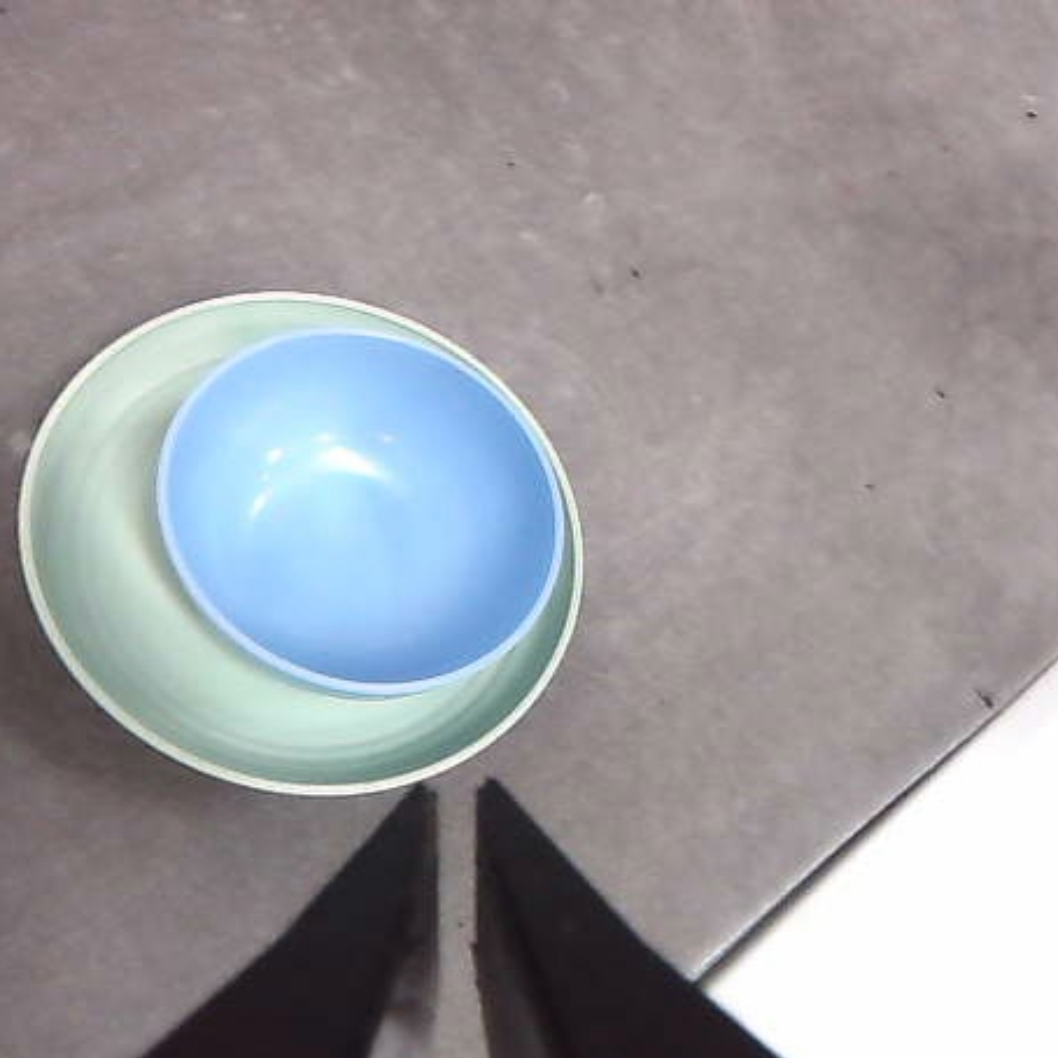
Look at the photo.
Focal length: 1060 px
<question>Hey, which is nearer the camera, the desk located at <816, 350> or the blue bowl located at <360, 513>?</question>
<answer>The blue bowl.</answer>
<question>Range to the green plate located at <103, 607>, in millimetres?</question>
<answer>332 mm.</answer>
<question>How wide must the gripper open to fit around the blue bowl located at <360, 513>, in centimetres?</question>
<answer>13.5 cm.</answer>
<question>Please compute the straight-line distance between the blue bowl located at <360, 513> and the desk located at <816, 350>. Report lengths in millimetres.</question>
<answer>260 mm.</answer>
